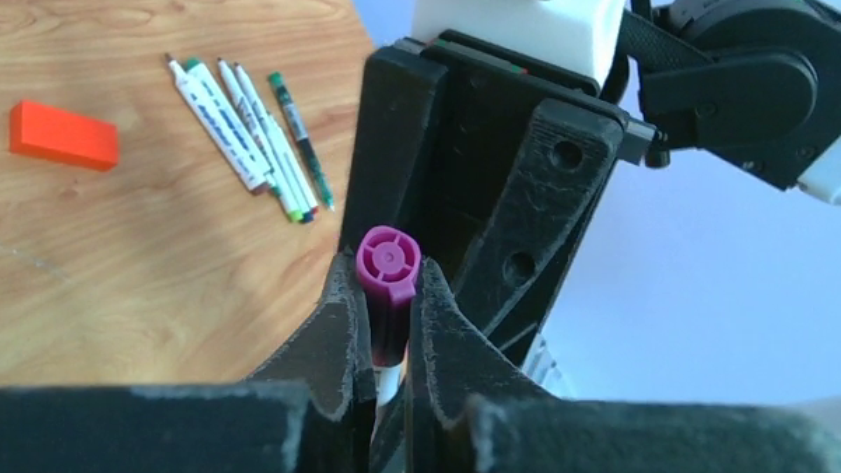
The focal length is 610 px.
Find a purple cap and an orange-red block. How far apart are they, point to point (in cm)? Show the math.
Purple cap: at (386, 253), depth ≈ 12.5 cm
Orange-red block: at (60, 137), depth ≈ 30.7 cm
Offset in the image plane ≈ 17.6 cm
Depth offset = 30.7 − 12.5 = 18.2 cm
Straight-line distance = √(offset in the image plane² + depth offset²) = √(17.6² + 18.2²) = 25.3 cm
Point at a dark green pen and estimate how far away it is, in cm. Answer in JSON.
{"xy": [295, 123], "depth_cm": 48.1}
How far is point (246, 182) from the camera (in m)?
0.417
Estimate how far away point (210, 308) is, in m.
0.359
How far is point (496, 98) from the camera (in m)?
0.168
